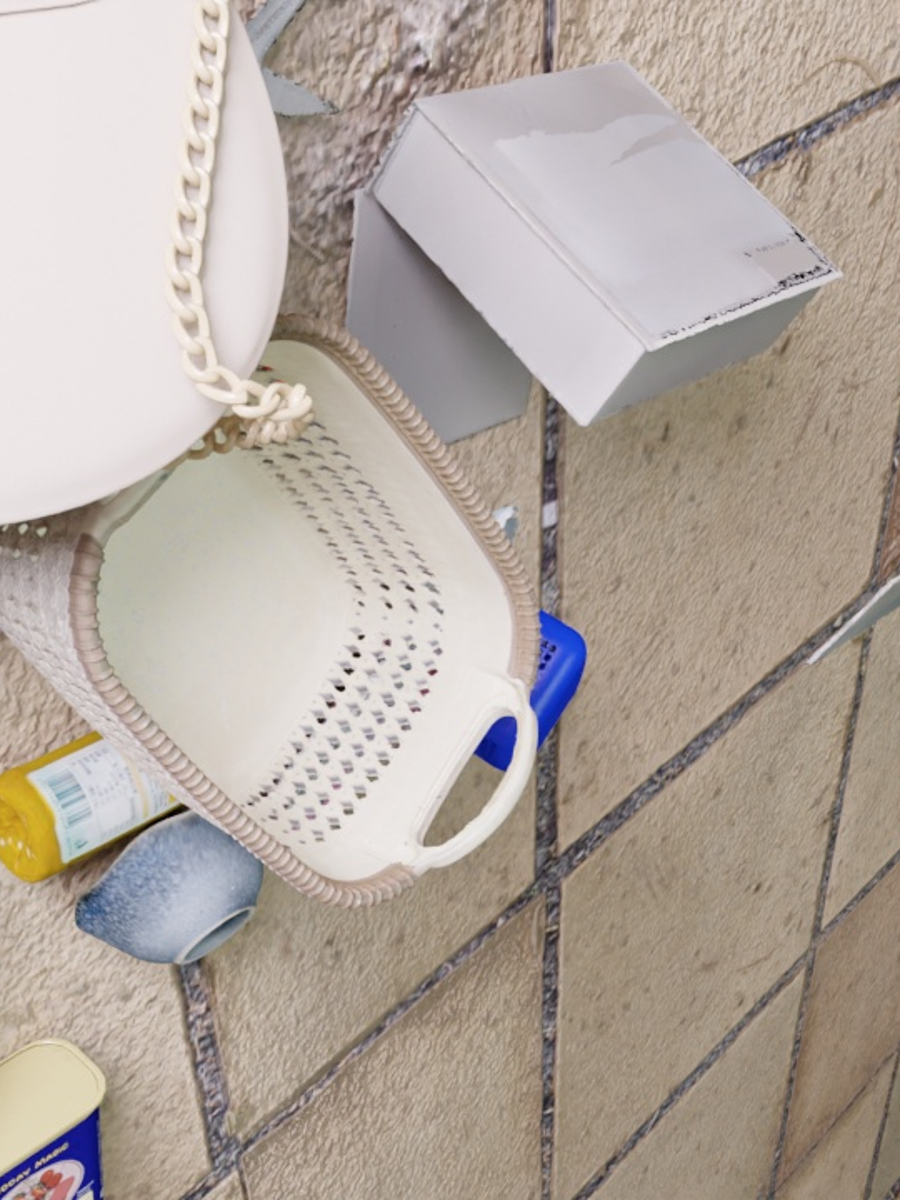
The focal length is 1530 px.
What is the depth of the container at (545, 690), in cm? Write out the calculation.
Opposite edges: (568, 624), (501, 770)
True span ≈ 9.7 cm
Apparent span = √((568 - 501)² + (770 - 624)²) = 161 px
Depth = focal length · true span / apparent span = 1530 · 9.7 / 161 = 92.2 cm
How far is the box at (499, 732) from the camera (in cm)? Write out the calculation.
Opposite edges: (332, 541), (332, 831)
True span ≈ 15.8 cm
Apparent span = 831 - 541 = 290 px
Depth = focal length · true span / apparent span = 1530 · 15.8 / 290 = 83.4 cm
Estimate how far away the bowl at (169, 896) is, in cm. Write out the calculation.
Opposite edges: (228, 834), (124, 953)
True span ≈ 8.0 cm
Apparent span = √((228 - 124)² + (953 - 834)²) = 158 px
Depth = focal length · true span / apparent span = 1530 · 8.0 / 158 = 77.5 cm
